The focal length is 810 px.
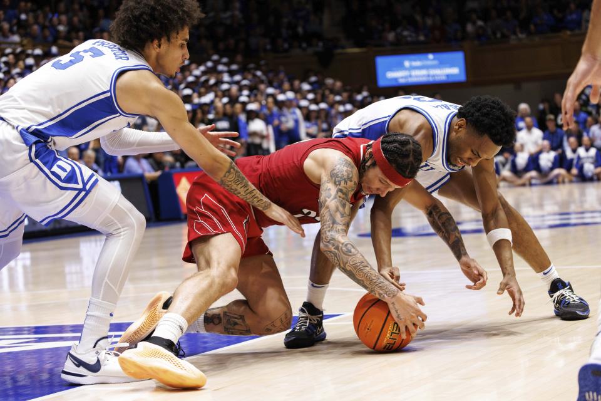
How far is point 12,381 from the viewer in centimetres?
392

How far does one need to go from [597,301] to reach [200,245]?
8.40 feet

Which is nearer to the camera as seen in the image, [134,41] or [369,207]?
[134,41]

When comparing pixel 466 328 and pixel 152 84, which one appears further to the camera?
pixel 466 328

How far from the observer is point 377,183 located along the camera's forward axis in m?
4.16

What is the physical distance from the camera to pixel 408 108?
4.91m

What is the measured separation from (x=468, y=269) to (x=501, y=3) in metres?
26.9

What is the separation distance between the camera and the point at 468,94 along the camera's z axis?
29156 mm

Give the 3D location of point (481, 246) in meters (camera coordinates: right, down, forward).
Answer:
(1.90, 0.48, 8.53)

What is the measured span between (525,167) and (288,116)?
6.32 meters

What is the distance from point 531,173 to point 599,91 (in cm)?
1867

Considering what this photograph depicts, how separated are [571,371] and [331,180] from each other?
1.46 meters

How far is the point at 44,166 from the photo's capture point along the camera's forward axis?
3781mm

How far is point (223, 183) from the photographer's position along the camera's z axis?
159 inches

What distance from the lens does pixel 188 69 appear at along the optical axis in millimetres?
21984

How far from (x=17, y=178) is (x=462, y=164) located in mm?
2499

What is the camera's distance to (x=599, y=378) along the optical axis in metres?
2.30

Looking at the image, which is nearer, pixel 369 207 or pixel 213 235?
pixel 213 235

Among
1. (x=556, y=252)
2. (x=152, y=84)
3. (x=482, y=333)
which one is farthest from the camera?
(x=556, y=252)

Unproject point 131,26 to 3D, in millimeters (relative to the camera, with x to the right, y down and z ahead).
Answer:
(-836, -861, 4000)

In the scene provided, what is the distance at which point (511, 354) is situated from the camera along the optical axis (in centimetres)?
383

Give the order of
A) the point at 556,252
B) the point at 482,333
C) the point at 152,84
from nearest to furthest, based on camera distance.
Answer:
the point at 152,84, the point at 482,333, the point at 556,252

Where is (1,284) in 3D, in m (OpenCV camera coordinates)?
(-2.96, 0.83, 8.02)
